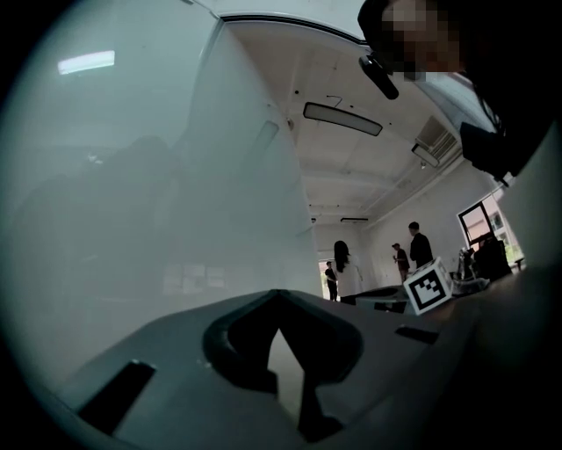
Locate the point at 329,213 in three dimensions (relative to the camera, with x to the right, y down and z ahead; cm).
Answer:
(161.1, -39.9, 456.8)

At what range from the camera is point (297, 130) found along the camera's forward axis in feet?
7.13

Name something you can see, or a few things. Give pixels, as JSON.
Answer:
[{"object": "glass", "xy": [175, 220]}]

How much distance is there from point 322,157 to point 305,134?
2.393 ft

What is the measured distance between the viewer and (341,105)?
5.697ft

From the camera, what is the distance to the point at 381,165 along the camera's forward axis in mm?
2913

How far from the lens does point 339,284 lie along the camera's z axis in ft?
5.85

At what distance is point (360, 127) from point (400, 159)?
98.92 inches

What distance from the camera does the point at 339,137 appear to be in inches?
91.19

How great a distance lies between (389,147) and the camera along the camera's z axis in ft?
7.84

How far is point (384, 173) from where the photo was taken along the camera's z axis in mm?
3154

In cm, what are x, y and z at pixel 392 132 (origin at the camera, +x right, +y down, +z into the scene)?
(237.4, -202.1, 204.7)

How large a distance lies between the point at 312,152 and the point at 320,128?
559mm

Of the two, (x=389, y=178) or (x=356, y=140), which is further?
(x=389, y=178)

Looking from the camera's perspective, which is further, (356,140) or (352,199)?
(352,199)

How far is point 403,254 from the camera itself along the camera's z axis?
348.3cm

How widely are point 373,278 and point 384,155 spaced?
16.030ft
